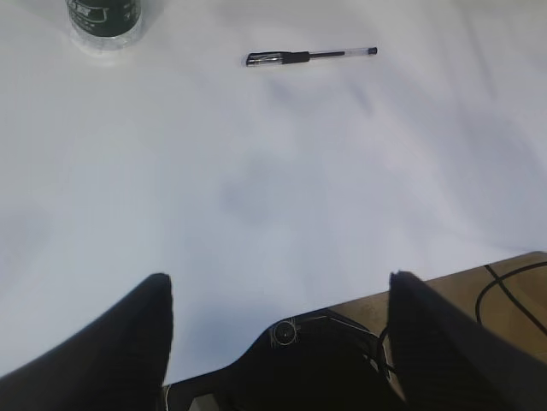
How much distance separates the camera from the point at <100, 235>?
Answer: Somewhere near 34.6 centimeters.
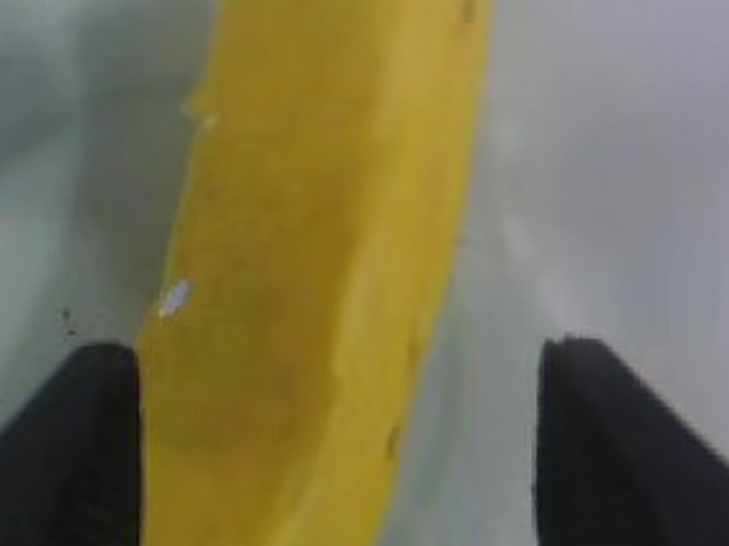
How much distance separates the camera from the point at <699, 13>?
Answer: Somewhere near 19.0 centimeters.
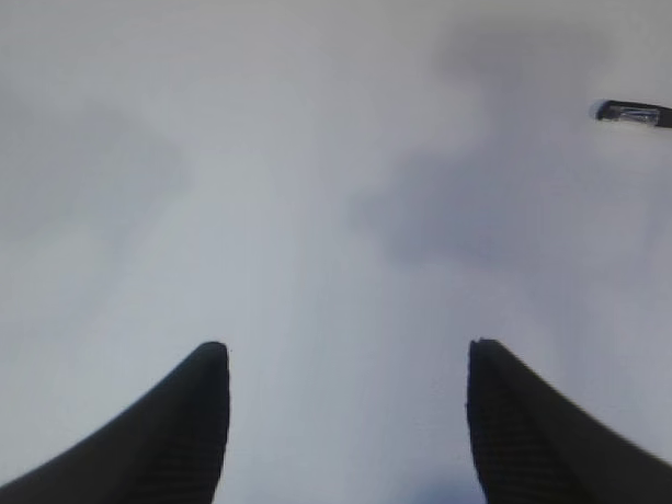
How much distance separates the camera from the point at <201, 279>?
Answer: Somewhere near 30.2 centimeters.
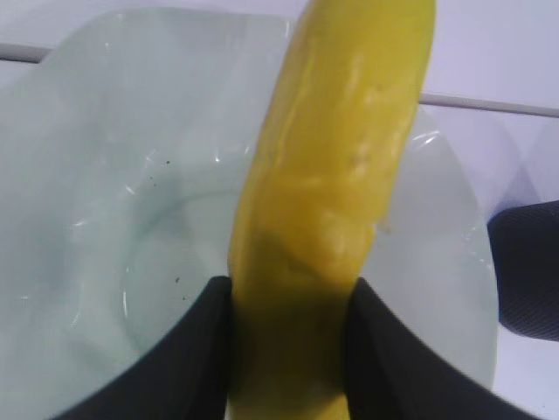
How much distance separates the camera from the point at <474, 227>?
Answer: Somewhere near 19.1 centimeters.
